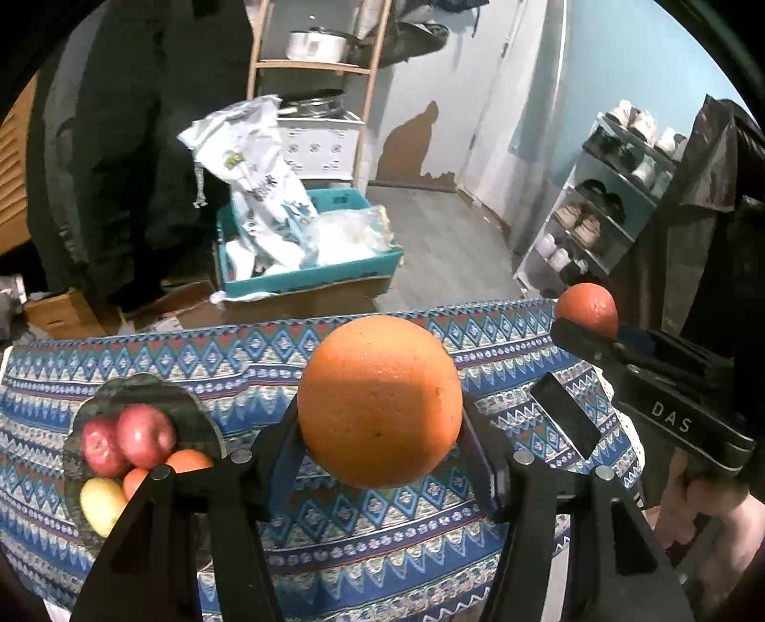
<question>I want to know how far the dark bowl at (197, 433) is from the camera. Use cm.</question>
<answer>The camera is 26.5 cm from the dark bowl at (197, 433).</answer>
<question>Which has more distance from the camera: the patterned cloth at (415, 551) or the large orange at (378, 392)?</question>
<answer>That's the patterned cloth.</answer>
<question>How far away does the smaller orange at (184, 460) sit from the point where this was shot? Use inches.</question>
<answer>Somewhere near 8.3 in.</answer>
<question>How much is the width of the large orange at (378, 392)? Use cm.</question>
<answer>About 5.3 cm, judging by the image.</answer>
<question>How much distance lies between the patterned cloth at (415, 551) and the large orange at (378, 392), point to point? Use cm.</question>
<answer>roughly 27.8 cm</answer>
